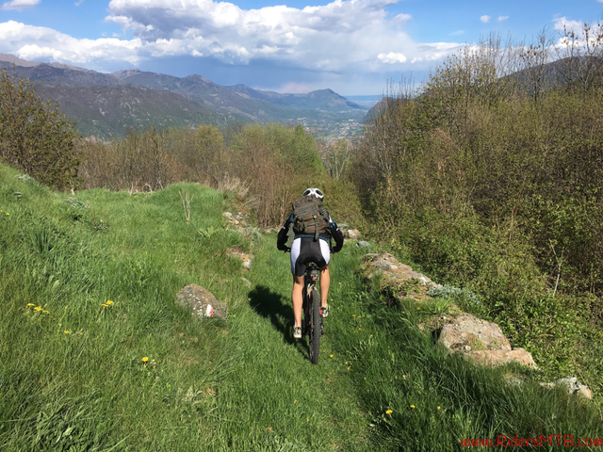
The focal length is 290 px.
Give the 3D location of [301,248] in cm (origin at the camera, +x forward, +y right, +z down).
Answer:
(420, 1, 32)

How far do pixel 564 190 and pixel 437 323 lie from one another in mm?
8758

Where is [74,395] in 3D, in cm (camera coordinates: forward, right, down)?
(201, -155, 116)

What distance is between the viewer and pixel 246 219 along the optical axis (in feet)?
41.1

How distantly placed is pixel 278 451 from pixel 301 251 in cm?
231

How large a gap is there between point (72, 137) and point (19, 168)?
148 inches

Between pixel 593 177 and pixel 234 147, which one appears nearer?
pixel 593 177

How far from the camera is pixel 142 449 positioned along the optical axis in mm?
1971

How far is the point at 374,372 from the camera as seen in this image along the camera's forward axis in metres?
3.65

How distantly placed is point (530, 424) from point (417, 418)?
856 mm

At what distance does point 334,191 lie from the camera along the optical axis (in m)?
19.8

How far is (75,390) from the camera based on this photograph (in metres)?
2.05

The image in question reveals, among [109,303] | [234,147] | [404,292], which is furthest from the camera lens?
[234,147]

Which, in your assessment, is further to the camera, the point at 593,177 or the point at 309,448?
the point at 593,177

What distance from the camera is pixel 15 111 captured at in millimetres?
15062

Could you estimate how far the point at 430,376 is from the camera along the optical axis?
3316mm

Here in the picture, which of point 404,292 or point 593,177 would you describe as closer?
point 404,292

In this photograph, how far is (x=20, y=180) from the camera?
664 cm

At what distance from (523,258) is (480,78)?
15.4 m

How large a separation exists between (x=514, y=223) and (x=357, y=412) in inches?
296

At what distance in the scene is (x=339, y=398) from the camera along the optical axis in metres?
3.43

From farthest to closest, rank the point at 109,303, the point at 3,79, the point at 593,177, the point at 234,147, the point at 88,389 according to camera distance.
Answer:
the point at 234,147, the point at 3,79, the point at 593,177, the point at 109,303, the point at 88,389

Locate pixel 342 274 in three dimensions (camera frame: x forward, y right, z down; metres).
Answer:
(7.44, 1.04, 1.23)
